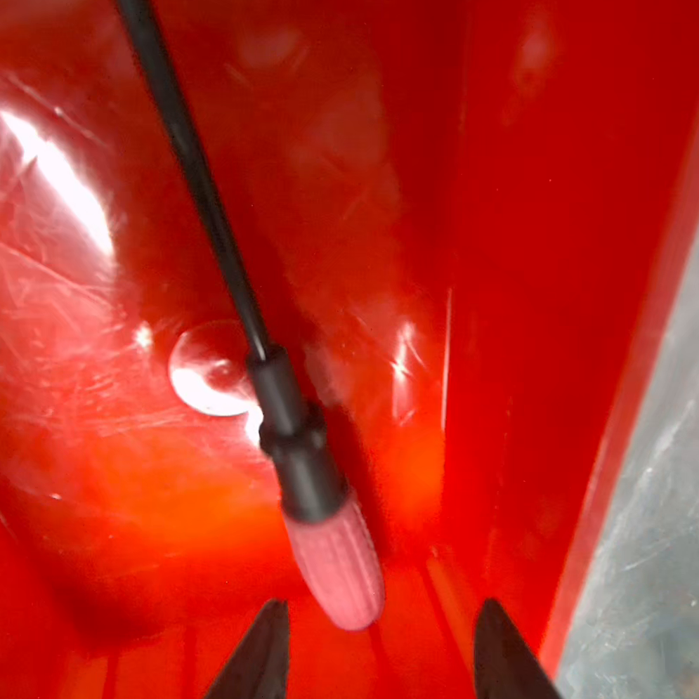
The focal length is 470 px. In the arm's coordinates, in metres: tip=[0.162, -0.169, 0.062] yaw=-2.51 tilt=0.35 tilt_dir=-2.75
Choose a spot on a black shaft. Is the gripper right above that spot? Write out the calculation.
Black shaft: pixel (156, 62)
Where the gripper would land: (359, 501)
Offset right in the picture ≈ -0.025 m
Offset up in the picture ≈ 0.091 m
Picture right, in the arm's axes = (cos(yaw), sin(yaw)) = (cos(-2.51), sin(-2.51)) = (-0.807, -0.590)
Picture up, in the arm's axes = (-sin(yaw), cos(yaw)) = (0.590, -0.807)
Move = offset right × picture right + offset up × picture up = -0.025 × (-0.807, -0.590) + 0.091 × (0.590, -0.807) = (0.074, -0.059) m
Goal = tip + move = (0.162, -0.169) + (0.074, -0.059) = (0.236, -0.228) m
Length of the move = √(0.074² + (-0.059)²) = 0.095 m
Lined up (within 0.02 m)? 0.095 ≥ 0.02, so no
